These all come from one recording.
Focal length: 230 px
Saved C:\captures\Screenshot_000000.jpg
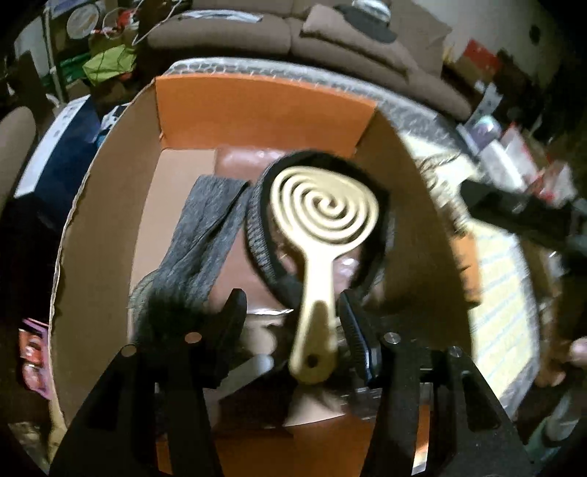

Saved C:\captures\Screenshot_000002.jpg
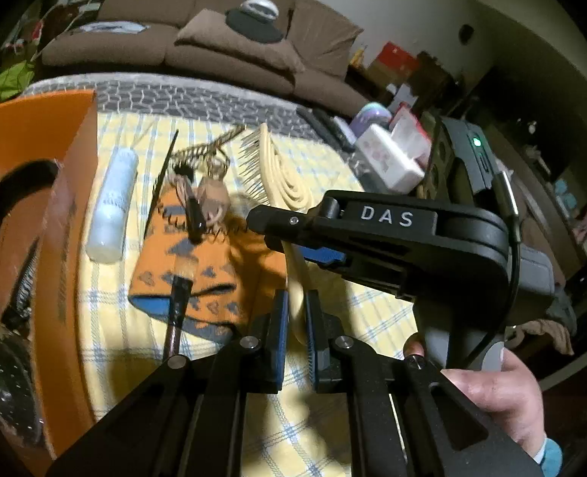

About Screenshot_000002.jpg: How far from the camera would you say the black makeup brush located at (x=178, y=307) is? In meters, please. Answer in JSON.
{"value_m": 0.149}
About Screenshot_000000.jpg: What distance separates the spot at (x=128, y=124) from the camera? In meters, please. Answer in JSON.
{"value_m": 0.126}
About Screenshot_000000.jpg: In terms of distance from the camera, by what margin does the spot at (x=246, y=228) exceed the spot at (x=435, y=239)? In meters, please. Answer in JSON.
{"value_m": 0.037}
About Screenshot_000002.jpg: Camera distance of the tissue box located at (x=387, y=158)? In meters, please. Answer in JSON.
{"value_m": 0.486}
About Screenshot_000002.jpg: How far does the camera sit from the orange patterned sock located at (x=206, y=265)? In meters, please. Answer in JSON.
{"value_m": 0.177}
